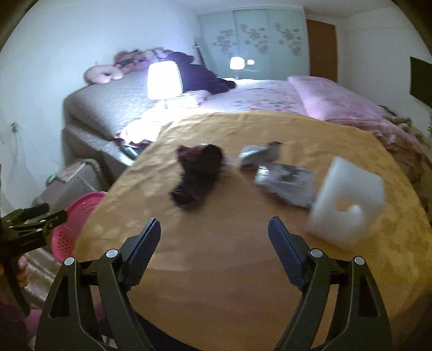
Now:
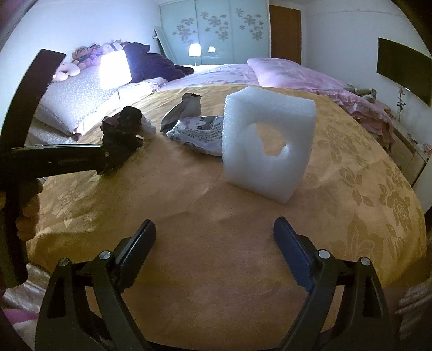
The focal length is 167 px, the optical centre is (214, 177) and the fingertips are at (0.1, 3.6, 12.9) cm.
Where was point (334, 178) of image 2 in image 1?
[378, 228]
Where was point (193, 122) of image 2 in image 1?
[276, 169]
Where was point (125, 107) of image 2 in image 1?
[205, 144]
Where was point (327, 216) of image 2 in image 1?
[370, 261]
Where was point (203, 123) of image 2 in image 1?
[286, 173]
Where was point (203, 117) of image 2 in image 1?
[285, 165]
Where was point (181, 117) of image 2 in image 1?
[262, 160]
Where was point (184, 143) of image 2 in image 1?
[273, 193]
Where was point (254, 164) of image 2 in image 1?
[334, 224]
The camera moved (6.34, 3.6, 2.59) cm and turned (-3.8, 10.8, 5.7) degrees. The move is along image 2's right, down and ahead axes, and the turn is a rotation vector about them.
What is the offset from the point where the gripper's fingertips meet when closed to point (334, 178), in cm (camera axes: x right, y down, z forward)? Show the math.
Same point in image 1: (378, 228)
Lens distortion: too large to triangulate
Depth by eye ≈ 14.6 cm
Right of the camera ≈ 12.9 cm
Down from the camera ≈ 0.0 cm
From the fingertips = (right, down, depth) - fingertips = (12.9, 0.0, 14.6) - (0.1, 3.6, 12.9) = (12.8, -3.6, 1.7) cm
Between the fingers? no
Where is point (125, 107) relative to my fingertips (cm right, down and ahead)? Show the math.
Same point in image 1: (205, 144)
Lens distortion: too large to triangulate
Depth by eye ≈ 17.7 cm
Right of the camera ≈ -11.4 cm
Down from the camera ≈ -9.0 cm
From the fingertips = (right, down, depth) - fingertips = (-11.4, -9.0, 17.7) - (0.1, 3.6, 12.9) = (-11.5, -12.6, 4.8) cm
Between the fingers? no
